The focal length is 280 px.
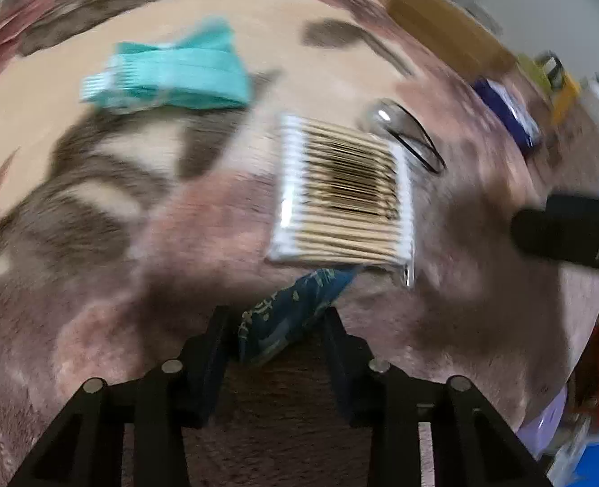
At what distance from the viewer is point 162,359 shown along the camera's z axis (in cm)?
10.2

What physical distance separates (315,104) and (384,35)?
6.35 inches

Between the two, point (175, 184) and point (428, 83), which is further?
point (428, 83)

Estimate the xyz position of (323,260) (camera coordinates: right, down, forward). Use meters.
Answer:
(0.010, 0.007, 0.120)

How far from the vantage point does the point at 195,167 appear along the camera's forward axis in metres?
0.12

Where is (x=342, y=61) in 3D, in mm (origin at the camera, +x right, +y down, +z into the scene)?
(36, -142, 182)

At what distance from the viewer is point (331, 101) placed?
0.533 ft

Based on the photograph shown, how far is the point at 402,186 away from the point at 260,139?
0.258 feet

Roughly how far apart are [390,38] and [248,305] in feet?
0.94

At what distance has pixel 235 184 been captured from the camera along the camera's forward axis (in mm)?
127

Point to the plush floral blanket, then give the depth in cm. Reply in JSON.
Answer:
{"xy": [56, 224], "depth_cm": 9.3}

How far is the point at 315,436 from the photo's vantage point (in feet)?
0.32

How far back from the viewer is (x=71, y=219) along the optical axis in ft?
0.31

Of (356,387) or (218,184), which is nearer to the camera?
(356,387)

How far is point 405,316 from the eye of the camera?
5.18 inches

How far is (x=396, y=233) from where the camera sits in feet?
0.43

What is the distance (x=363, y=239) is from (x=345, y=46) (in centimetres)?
17.8

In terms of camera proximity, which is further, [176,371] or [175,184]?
[175,184]
